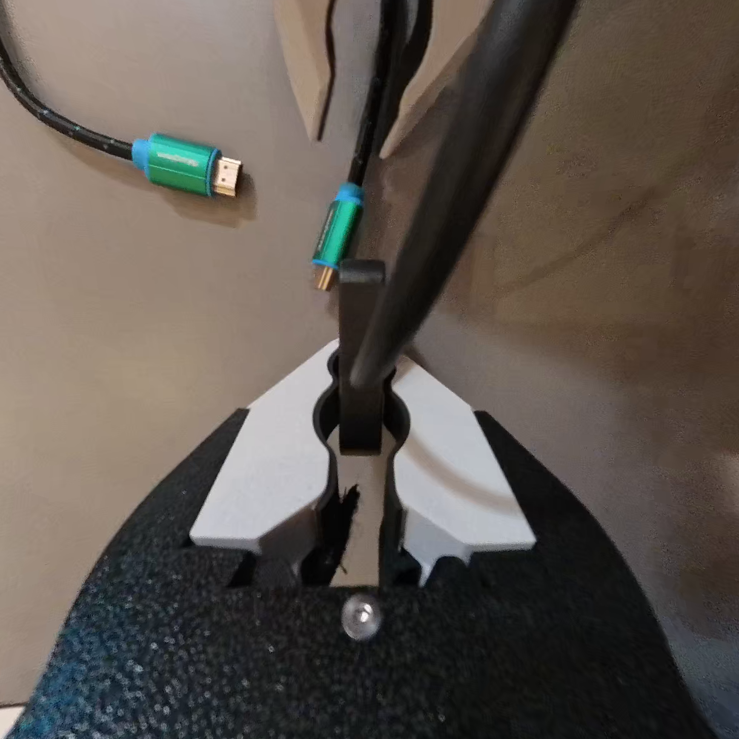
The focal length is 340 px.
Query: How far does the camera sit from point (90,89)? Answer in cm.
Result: Approximately 14.3 centimetres.
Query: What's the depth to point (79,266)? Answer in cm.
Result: Its depth is about 16.0 centimetres.
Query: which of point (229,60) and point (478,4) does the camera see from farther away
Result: It would be point (229,60).
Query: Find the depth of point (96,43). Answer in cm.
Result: Estimated at 14.0 centimetres.
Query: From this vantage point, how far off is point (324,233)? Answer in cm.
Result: Point (324,233) sits about 14.2 centimetres away.
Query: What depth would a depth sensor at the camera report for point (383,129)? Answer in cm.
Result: 12.7 centimetres from the camera.
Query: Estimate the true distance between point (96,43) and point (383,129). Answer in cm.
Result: I get 12.5 centimetres.
